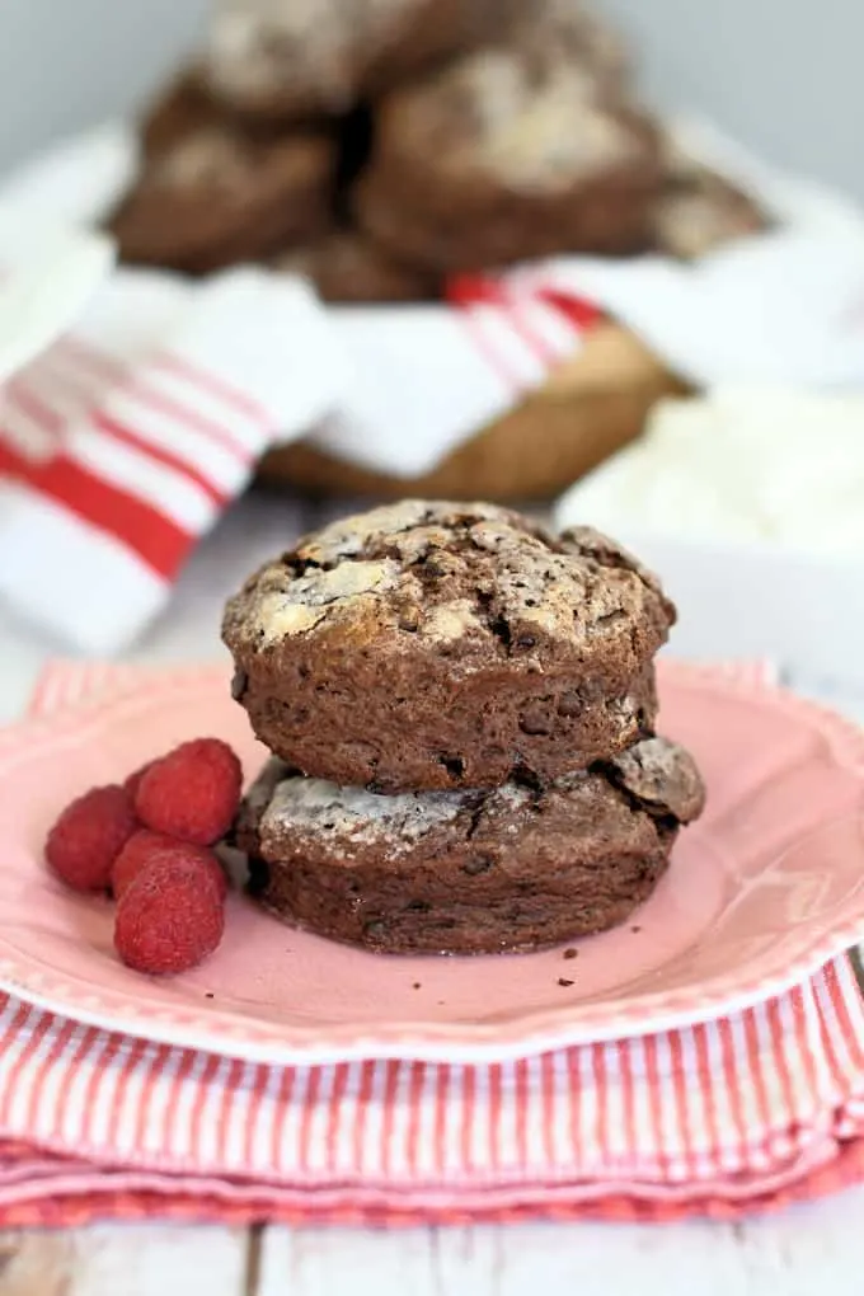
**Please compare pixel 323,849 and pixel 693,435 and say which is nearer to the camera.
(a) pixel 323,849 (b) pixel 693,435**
(a)

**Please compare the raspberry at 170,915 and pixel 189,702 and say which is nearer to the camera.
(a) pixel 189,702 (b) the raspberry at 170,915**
(b)

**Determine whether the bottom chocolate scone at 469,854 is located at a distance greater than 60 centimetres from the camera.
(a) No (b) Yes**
(a)

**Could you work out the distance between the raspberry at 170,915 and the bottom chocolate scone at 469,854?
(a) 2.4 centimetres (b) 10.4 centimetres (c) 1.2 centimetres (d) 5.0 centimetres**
(d)

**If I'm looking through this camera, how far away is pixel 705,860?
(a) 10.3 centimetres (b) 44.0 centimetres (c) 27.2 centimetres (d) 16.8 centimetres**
(b)

